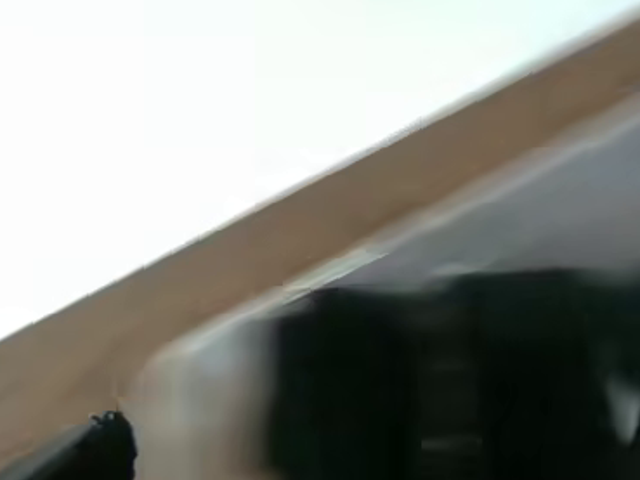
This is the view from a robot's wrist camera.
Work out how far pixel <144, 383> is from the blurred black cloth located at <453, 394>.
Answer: ~29.9 centimetres.
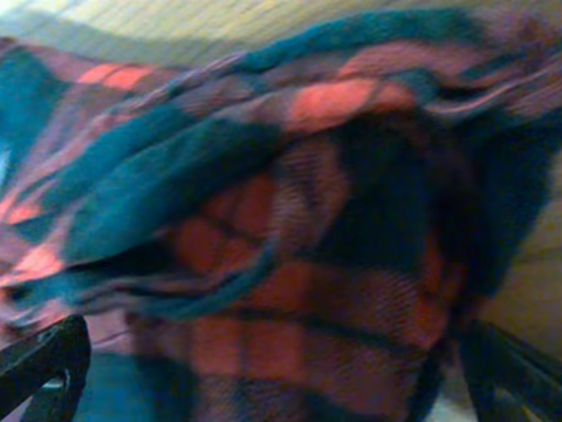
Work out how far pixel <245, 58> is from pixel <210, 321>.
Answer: ~6.2 centimetres.
